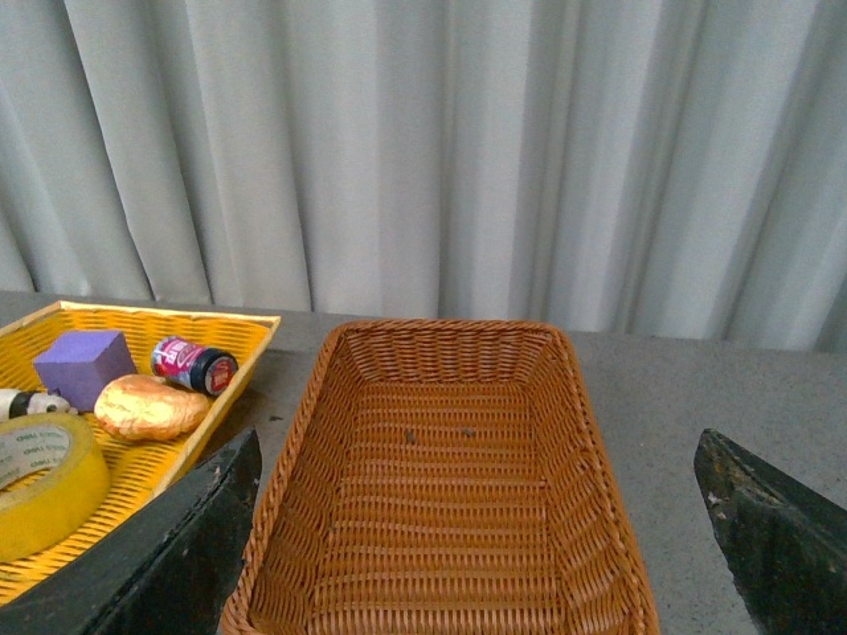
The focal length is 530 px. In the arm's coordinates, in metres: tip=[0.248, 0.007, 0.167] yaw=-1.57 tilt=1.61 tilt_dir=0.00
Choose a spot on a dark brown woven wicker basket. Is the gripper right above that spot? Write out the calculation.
Dark brown woven wicker basket: at (437, 517)
Spot straight below the gripper: below the picture
Gap right in the picture ≈ -0.005 m
Gap up in the picture ≈ 0.205 m
Picture right, in the arm's axes = (cos(yaw), sin(yaw)) = (cos(-1.57), sin(-1.57)) = (0.001, -1.000)
Picture up, in the arm's axes = (-sin(yaw), cos(yaw)) = (1.000, 0.001)
Move = gap right · picture right + gap up · picture up = -0.005 · (0.001, -1.000) + 0.205 · (1.000, 0.001) = (0.205, 0.005) m
New position = tip + move = (0.248, 0.007) + (0.205, 0.005) = (0.453, 0.012) m
Length of the move = √(0.205² + 0.005²) = 0.205 m
Lined up (within 0.02 m)? 0.205 ≥ 0.02, so no
